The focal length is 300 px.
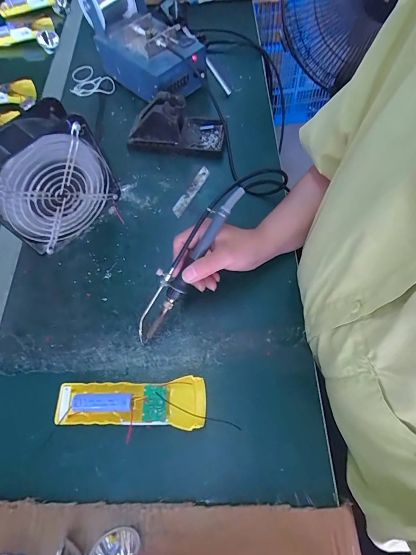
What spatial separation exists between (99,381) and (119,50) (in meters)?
0.54

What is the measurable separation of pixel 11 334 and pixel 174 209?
0.28 m

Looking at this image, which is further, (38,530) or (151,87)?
(151,87)

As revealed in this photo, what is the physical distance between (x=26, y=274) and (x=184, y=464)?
0.32 m

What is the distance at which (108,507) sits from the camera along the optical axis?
0.966 feet

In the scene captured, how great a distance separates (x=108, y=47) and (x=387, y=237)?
1.854 feet

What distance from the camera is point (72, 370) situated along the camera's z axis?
14.21 inches

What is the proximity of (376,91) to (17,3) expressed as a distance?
0.88 m

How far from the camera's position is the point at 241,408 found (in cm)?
33.8

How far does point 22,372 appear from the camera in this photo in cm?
36.4

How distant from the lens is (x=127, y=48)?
0.51m

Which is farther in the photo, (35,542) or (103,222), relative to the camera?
(103,222)

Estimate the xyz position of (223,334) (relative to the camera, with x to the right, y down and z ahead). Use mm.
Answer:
(19, 70, 370)

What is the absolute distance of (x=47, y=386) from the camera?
0.36 metres

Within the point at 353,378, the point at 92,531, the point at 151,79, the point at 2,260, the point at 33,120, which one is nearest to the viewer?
the point at 353,378

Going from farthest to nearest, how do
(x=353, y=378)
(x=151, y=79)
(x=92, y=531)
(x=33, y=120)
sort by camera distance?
(x=151, y=79)
(x=33, y=120)
(x=92, y=531)
(x=353, y=378)

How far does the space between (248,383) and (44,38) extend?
0.79 m

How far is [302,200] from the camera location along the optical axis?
37.6cm

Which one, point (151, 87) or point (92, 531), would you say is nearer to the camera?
point (92, 531)

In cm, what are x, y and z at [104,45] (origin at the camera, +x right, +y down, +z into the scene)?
(-18.1, -40.4, 52.3)

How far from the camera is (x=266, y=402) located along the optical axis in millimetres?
338

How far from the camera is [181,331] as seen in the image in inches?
14.75

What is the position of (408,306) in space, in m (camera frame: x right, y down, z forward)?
(0.132, 0.019, 0.197)
